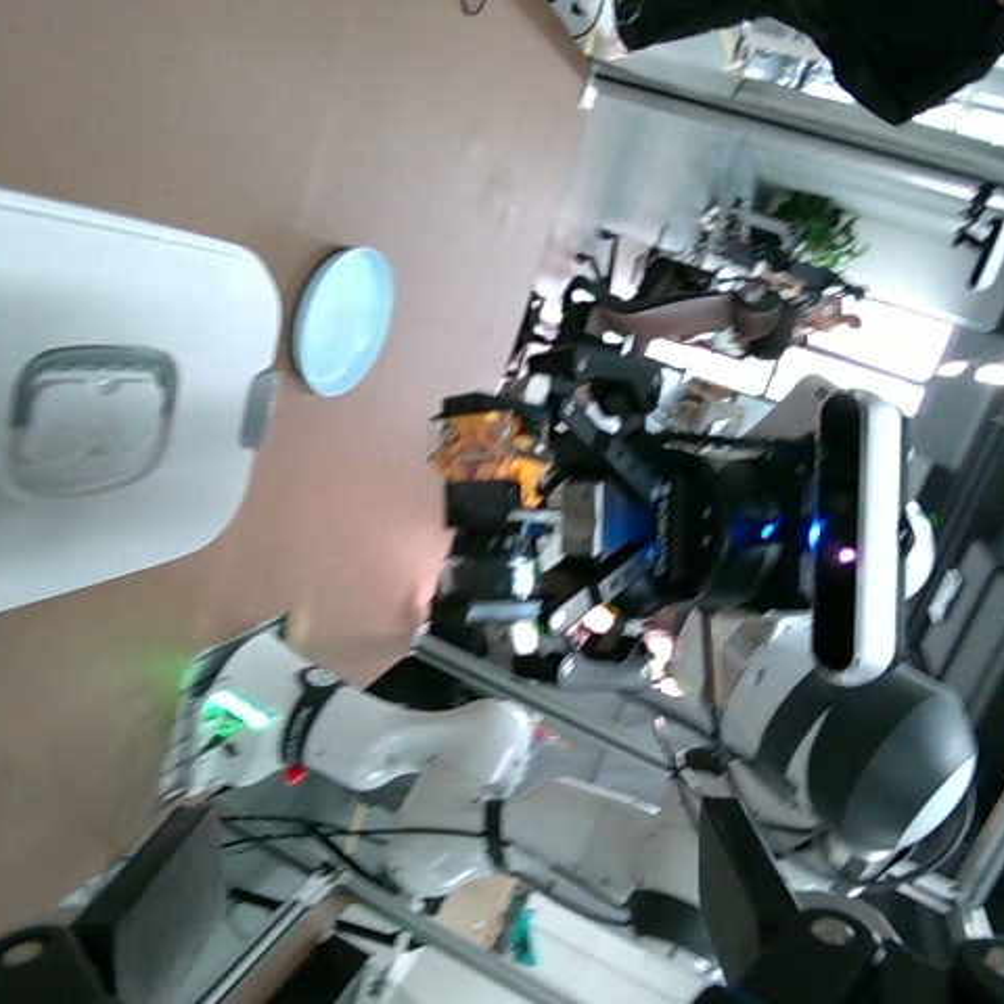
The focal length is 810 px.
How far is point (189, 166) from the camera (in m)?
0.691
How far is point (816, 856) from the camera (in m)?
0.478
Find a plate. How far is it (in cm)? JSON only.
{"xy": [346, 308], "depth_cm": 97.7}
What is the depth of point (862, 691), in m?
0.408
